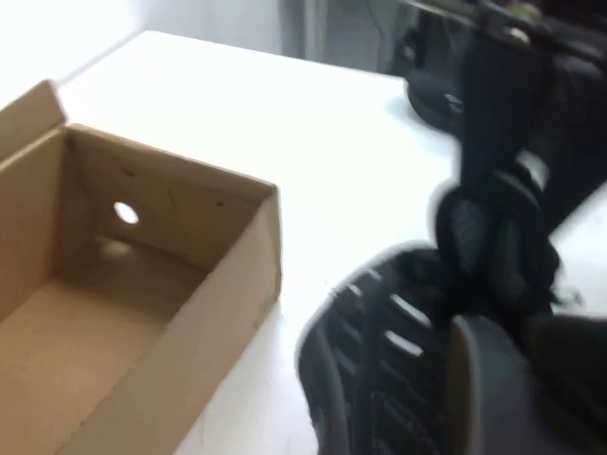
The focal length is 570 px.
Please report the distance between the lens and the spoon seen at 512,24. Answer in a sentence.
I don't see any spoon in this image.

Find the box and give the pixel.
219,313

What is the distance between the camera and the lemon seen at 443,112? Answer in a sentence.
I can't find the lemon in this picture.

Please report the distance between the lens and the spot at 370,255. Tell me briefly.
55.6 centimetres from the camera.

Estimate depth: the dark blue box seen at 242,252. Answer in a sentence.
I don't see the dark blue box anywhere in the frame.

